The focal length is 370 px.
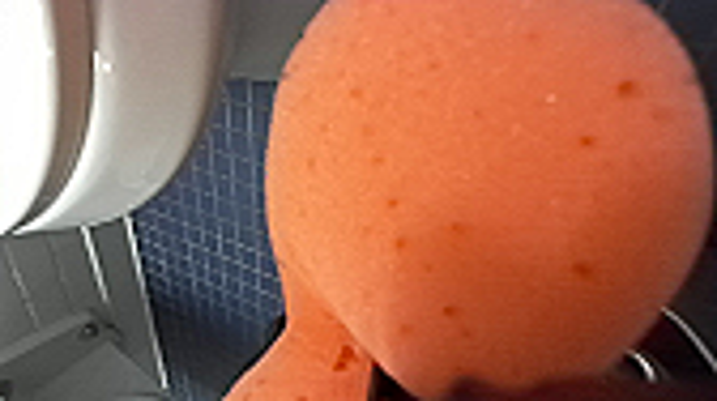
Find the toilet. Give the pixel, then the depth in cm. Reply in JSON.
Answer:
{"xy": [117, 117], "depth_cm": 15.3}

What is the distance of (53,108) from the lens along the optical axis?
137 millimetres

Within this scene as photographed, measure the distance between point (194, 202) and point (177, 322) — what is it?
1.502ft

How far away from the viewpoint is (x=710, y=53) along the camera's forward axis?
0.36 meters

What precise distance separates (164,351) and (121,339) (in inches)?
7.05

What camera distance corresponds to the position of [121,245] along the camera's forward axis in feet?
3.25

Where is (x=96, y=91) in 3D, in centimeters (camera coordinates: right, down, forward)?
(-9.7, -4.3, 14.2)

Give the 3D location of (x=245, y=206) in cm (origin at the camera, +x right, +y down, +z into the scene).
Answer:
(-20.4, 0.6, 73.9)

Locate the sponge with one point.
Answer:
(480,194)

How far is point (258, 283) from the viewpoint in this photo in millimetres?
825

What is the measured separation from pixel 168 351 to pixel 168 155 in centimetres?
120.4

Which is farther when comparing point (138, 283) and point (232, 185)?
point (138, 283)

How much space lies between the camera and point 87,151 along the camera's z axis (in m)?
0.16

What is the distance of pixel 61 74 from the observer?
0.13 metres

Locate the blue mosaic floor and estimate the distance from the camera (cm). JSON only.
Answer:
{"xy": [202, 258], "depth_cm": 88.2}

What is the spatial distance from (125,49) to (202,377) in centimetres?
122.2

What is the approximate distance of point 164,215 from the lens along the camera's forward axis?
882 mm

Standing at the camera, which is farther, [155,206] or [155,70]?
[155,206]

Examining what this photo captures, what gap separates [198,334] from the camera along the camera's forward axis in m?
1.04

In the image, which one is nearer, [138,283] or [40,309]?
[40,309]
